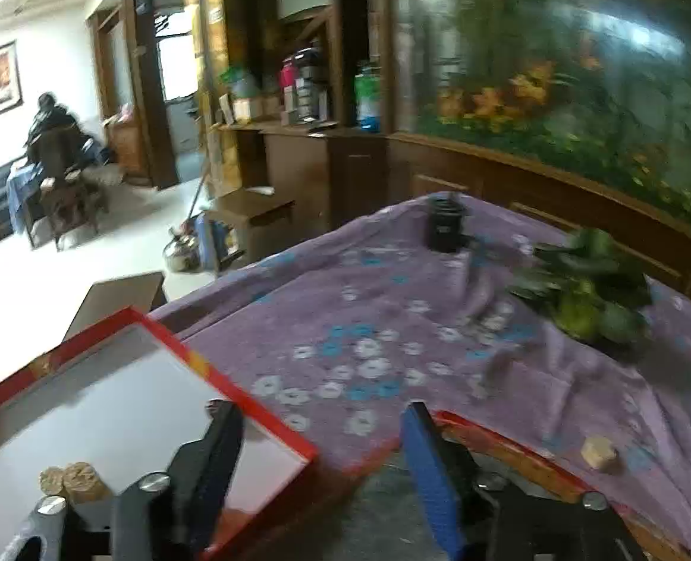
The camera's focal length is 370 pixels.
Measure how far the tan cube at (599,453) and the black cup at (445,223) are from each other. Report lengths in millimeters. Number only.
348
Between the red lid at (94,402) and the purple flowered cloth at (373,324), how far is it? Report lengths in millimeters. Number only.
281
Would the purple flowered cloth at (373,324) be farther from the viewpoint than the black cup at (445,223)?
No.
Distance of the tan cube at (599,453) from the lens? Report lengths in millimeters. Number only.
213
i need the depth for the red lid at (94,402)
Report lengths in millimeters. Number only.
250
